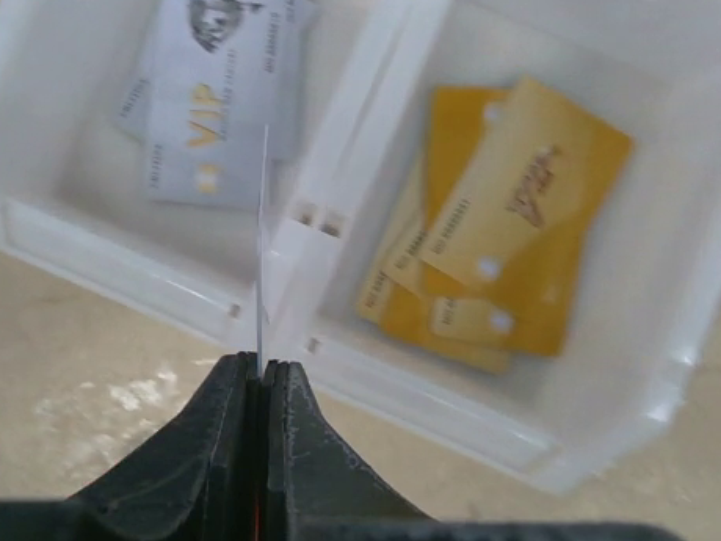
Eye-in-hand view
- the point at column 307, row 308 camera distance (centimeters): 21.2
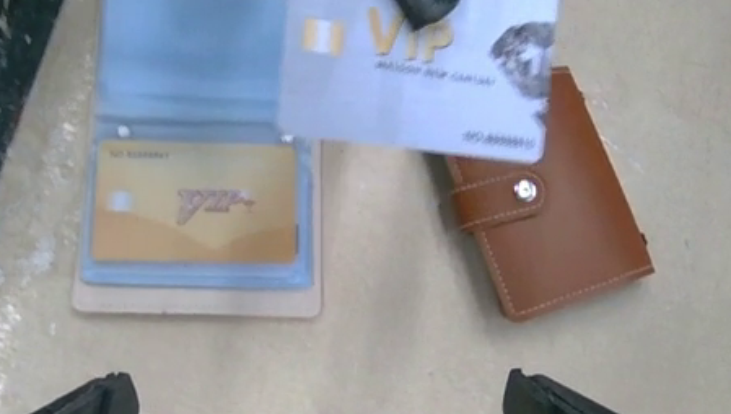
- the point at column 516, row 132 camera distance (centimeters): 21.4
